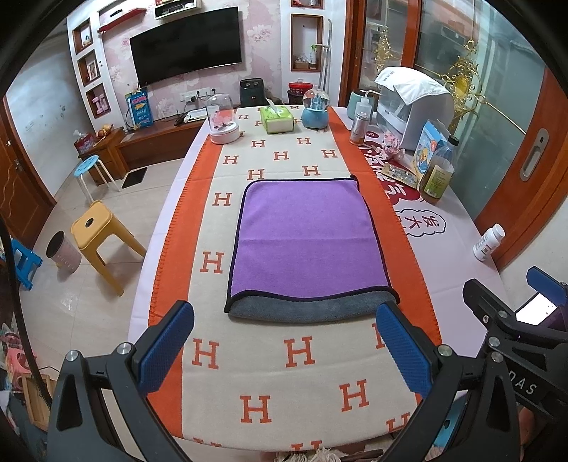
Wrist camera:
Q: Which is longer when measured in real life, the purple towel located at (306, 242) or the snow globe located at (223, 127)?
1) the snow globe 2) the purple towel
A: 2)
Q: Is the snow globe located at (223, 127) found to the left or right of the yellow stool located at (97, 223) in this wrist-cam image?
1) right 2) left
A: 1)
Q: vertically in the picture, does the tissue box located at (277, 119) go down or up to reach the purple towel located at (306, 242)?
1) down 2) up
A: 1)
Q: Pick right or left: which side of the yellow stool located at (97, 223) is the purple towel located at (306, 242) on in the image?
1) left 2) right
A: 2)
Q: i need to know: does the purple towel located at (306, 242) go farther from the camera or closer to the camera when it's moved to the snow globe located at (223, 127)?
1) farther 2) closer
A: 1)
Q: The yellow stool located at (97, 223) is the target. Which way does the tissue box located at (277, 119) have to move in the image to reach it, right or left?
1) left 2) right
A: 1)
